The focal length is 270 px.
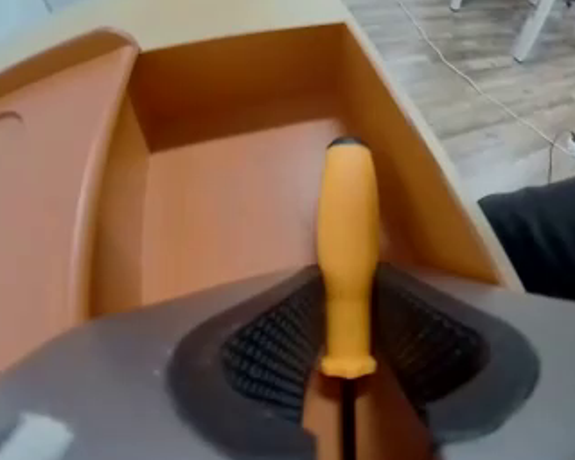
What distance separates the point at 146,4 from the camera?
0.274m

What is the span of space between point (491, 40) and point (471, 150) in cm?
102.8

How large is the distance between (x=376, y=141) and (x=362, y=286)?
2.83 inches

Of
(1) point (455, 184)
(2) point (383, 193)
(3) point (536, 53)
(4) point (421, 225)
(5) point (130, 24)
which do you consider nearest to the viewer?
(1) point (455, 184)

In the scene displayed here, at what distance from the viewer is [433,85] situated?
3.559 ft

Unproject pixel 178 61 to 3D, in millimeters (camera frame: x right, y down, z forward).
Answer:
(-65, -88, 129)

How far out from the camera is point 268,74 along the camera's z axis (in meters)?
0.147

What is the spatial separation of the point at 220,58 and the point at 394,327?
16.0cm

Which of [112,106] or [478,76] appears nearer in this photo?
[112,106]

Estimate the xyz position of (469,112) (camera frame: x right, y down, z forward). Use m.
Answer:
(0.859, -0.509, 1.003)

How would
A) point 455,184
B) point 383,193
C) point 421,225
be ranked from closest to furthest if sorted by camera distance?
1. point 455,184
2. point 421,225
3. point 383,193

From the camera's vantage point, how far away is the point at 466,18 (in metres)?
1.232

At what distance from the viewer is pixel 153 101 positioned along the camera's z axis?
14.9 centimetres

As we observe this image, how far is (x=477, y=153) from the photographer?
0.936 metres

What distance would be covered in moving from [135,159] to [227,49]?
8.0 cm

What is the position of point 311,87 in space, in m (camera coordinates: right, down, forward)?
(0.014, -0.093, 0.160)

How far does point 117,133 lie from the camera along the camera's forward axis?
0.387ft

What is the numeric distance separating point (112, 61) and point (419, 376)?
19.3cm

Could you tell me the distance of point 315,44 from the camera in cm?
13.1

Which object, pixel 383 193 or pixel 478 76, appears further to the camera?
pixel 478 76

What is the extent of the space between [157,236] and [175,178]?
35 mm

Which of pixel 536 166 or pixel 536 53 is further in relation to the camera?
pixel 536 53

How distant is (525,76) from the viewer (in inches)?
39.63
